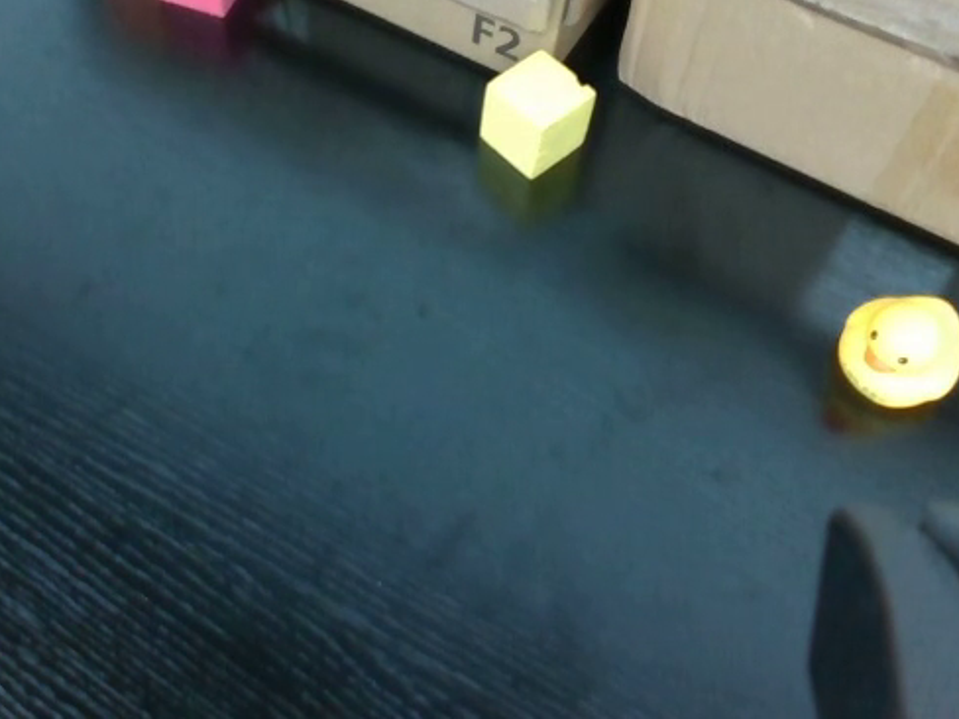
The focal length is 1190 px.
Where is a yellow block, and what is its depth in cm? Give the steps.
Pixel: (537, 110)
Endpoints: (496, 77), (574, 149)
Size in pixels = sqrt((574 - 496)^2 + (149 - 77)^2) = 106 px
Real size: about 5.2 cm
Distance = focal length * real size / size in pixels = 1190 * 5.2 / 106 = 58.4 cm
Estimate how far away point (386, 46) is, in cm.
59.3
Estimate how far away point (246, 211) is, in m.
0.532
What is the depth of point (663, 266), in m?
0.535
